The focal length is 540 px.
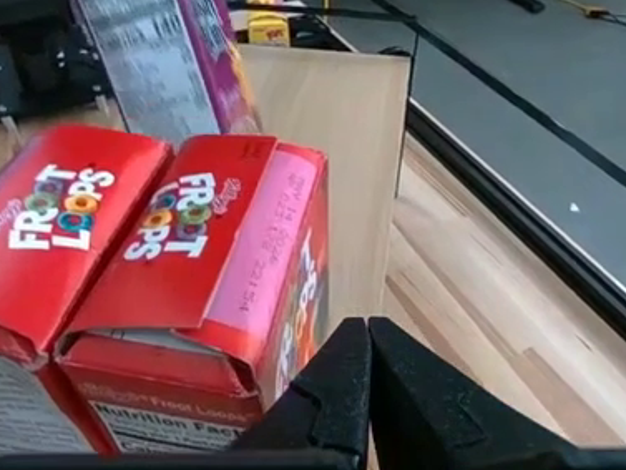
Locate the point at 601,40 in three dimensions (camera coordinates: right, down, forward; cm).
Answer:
(150.7, -101.2, 279.1)

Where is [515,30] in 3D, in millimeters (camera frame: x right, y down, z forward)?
(1092, -1099, 2897)

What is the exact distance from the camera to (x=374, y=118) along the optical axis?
384 millimetres

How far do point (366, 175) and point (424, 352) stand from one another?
10.18 inches

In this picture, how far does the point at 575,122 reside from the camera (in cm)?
224.4

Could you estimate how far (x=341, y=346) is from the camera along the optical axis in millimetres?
89

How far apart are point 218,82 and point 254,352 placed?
5.84 inches

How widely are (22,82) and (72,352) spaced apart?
25.52 inches

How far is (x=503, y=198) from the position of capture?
522 millimetres

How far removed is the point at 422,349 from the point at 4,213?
9.5 cm

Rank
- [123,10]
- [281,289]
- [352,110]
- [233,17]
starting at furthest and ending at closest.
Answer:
[233,17] > [352,110] > [123,10] > [281,289]

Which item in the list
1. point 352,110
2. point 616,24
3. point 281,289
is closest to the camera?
point 281,289

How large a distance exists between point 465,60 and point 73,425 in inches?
110.70

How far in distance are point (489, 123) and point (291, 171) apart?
7.522 feet

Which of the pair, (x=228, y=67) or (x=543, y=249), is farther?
(x=543, y=249)

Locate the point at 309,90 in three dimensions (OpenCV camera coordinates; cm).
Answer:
(-0.2, -10.9, 41.1)

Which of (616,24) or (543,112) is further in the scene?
(616,24)

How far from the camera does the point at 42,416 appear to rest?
118 millimetres

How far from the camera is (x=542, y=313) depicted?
1.451ft

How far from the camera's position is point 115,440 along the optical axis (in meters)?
0.123

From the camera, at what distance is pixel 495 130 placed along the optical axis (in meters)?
2.211

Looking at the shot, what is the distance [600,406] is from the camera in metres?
0.382

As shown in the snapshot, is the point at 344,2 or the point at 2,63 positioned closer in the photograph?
the point at 2,63
